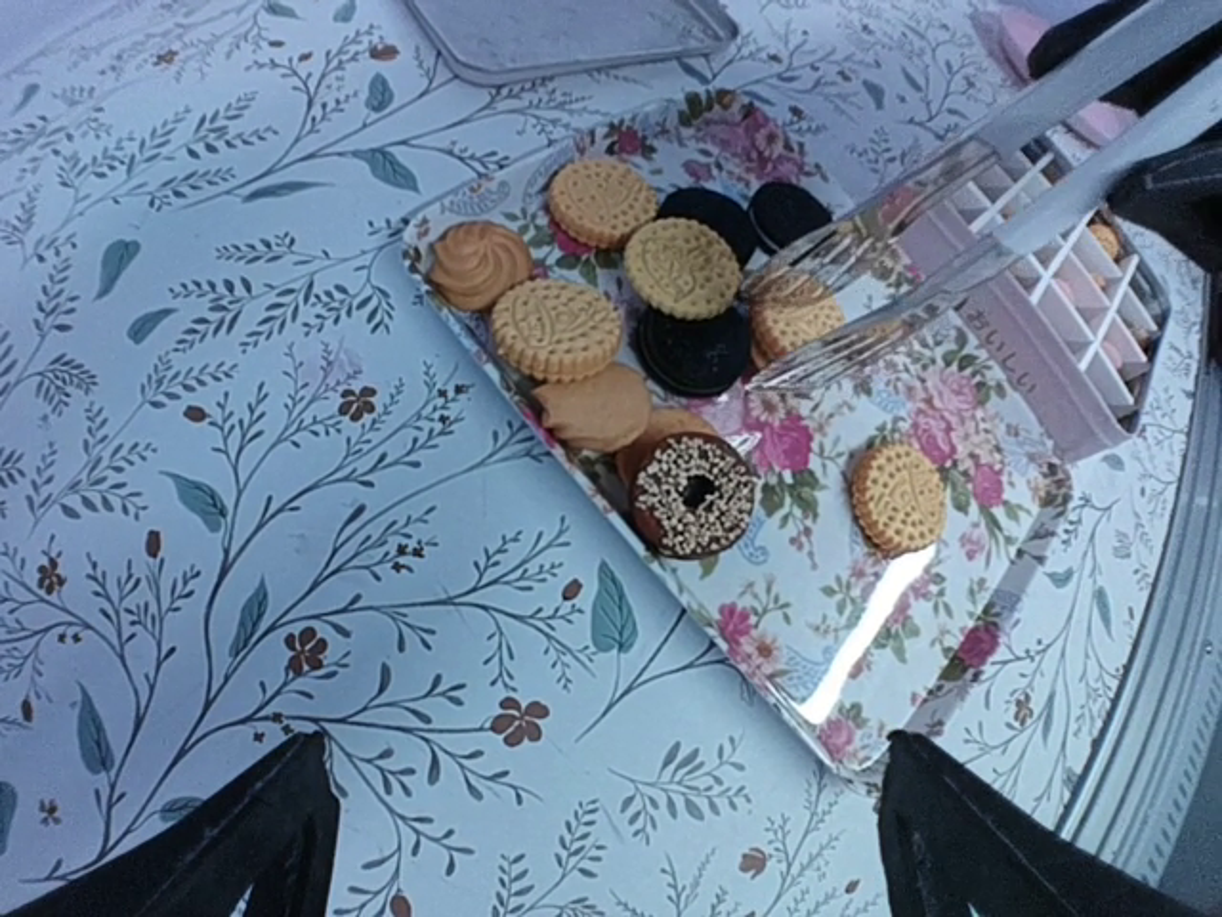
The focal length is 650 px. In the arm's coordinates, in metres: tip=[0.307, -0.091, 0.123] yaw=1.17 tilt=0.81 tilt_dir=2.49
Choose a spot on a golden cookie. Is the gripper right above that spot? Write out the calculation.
Golden cookie: at (680, 266)
Where the gripper would land: (518, 718)
Gap right in the image ≈ 0.055 m
Gap up in the image ≈ 0.169 m
Image right, in the arm's axes = (cos(yaw), sin(yaw)) = (cos(1.17), sin(1.17)) = (0.390, 0.921)
Image up, in the arm's axes = (-sin(yaw), cos(yaw)) = (-0.921, 0.390)
Move = gap right × image right + gap up × image up = 0.055 × (0.390, 0.921) + 0.169 × (-0.921, 0.390) = (-0.134, 0.117) m
New position = tip + move = (0.307, -0.091) + (-0.134, 0.117) = (0.173, 0.026) m
Length of the move = √((-0.134)² + 0.117²) = 0.178 m
Lined up (within 0.02 m)? 0.178 ≥ 0.02, so no
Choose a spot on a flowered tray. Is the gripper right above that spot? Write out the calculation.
Flowered tray: at (846, 635)
Where the gripper would land: (518, 718)
Gap right in the image ≈ 0.129 m
Gap up in the image ≈ 0.027 m
Image right, in the arm's axes = (cos(yaw), sin(yaw)) = (cos(1.17), sin(1.17)) = (0.390, 0.921)
Image up, in the arm's axes = (-sin(yaw), cos(yaw)) = (-0.921, 0.390)
Move = gap right × image right + gap up × image up = 0.129 × (0.390, 0.921) + 0.027 × (-0.921, 0.390) = (0.025, 0.129) m
New position = tip + move = (0.307, -0.091) + (0.025, 0.129) = (0.332, 0.038) m
Length of the move = √(0.025² + 0.129²) = 0.131 m
Lined up (within 0.02 m)? 0.131 ≥ 0.02, so no
